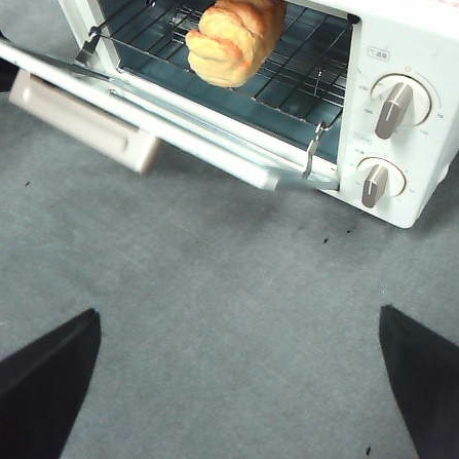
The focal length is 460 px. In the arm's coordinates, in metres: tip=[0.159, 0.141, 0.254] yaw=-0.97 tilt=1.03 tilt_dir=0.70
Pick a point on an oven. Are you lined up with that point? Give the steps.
Oven: at (436, 28)
Where the gripper would land if lowered vertically: below the image
Gap right in the image ~ 0.095 m
Gap up in the image ~ 0.168 m
Image right, in the arm's axes = (cos(yaw), sin(yaw)) = (cos(-0.97), sin(-0.97)) = (0.565, -0.825)
Image up, in the arm's axes = (-sin(yaw), cos(yaw)) = (0.825, 0.565)
Move = gap right * image right + gap up * image up = 0.095 * (0.565, -0.825) + 0.168 * (0.825, 0.565) = (0.192, 0.017) m
Target = tip + move = (0.159, 0.141) + (0.192, 0.017) = (0.351, 0.158) m
Length of the move = sqrt(0.192**2 + 0.017**2) = 0.193 m
Lined up (within 0.02 m)? 0.193 >= 0.02, so no
